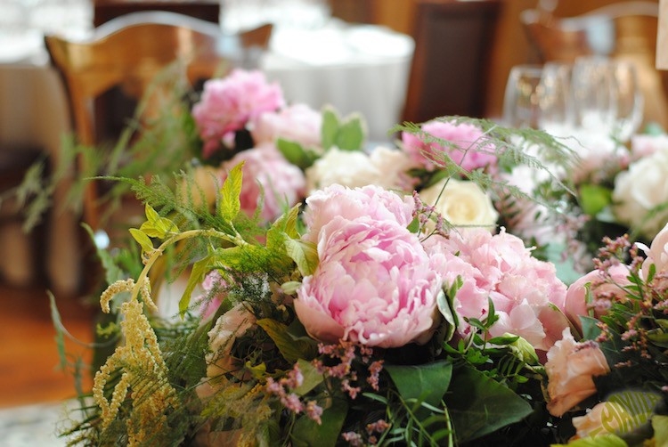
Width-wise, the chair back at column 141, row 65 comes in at 0.38 m.
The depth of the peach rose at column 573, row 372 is 1.10 m.
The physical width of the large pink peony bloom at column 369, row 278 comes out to 0.11 m.
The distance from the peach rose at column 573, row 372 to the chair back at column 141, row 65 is 1.49 m.
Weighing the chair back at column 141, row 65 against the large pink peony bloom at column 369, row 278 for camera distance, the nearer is the large pink peony bloom.
